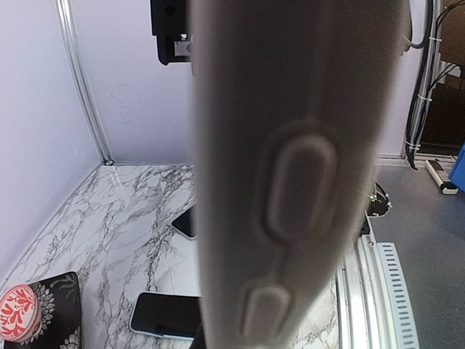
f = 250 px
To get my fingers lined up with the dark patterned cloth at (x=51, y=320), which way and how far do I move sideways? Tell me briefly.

Roughly 0.339 m left for the dark patterned cloth at (x=51, y=320).

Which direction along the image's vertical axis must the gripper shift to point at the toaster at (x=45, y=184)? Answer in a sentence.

There isn't a toaster in this view.

